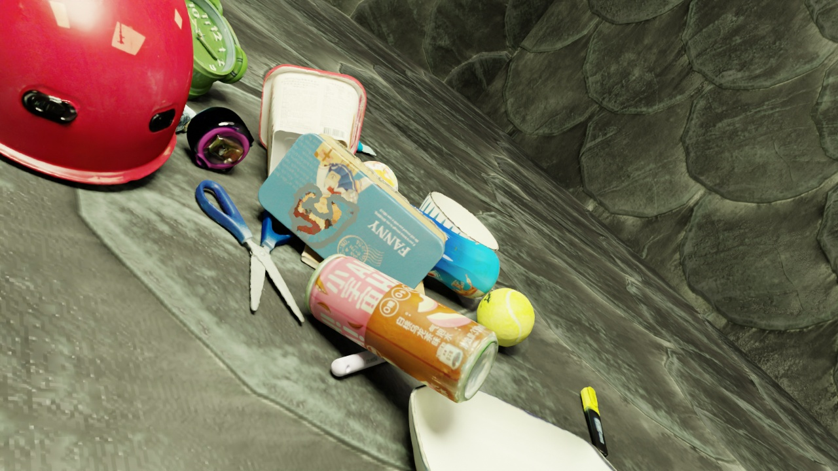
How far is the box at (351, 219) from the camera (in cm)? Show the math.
Edges: (282, 157), (424, 276)
True size ≈ 17.4 cm
Size in pixels = √((424 - 282)² + (276 - 157)²) = 185 px
Focal length ≈ 600 px
Distance = focal length · true size / size in pixels = 600 · 17.4 / 185 = 56.4 cm
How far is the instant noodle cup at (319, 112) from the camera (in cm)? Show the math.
Edges: (272, 68), (271, 172)
True size ≈ 11.6 cm
Size in pixels = √((272 - 271)² + (172 - 68)²) = 104 px
Distance = focal length · true size / size in pixels = 600 · 11.6 / 104 = 66.9 cm
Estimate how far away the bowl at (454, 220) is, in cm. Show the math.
Edges: (425, 197), (499, 247)
True size ≈ 11.8 cm
Size in pixels = √((499 - 425)² + (247 - 197)²) = 89 px
Distance = focal length · true size / size in pixels = 600 · 11.8 / 89 = 79.6 cm
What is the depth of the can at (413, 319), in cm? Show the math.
Edges: (314, 271), (488, 375)
True size ≈ 15.4 cm
Size in pixels = √((488 - 314)² + (375 - 271)²) = 203 px
Distance = focal length · true size / size in pixels = 600 · 15.4 / 203 = 45.5 cm
